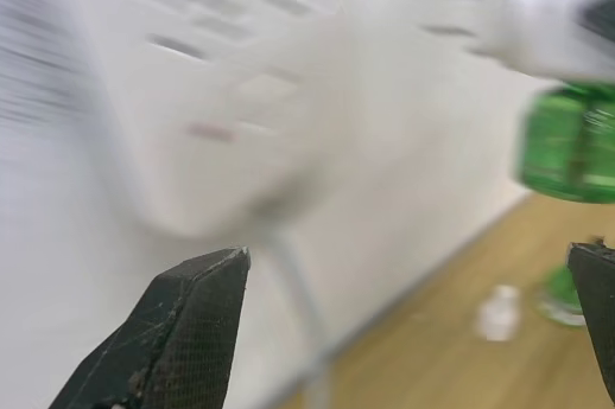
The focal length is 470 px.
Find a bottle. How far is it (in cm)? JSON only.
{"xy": [588, 128], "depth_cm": 14.9}
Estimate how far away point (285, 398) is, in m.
0.27
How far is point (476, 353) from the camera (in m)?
0.31
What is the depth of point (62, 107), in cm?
12.3
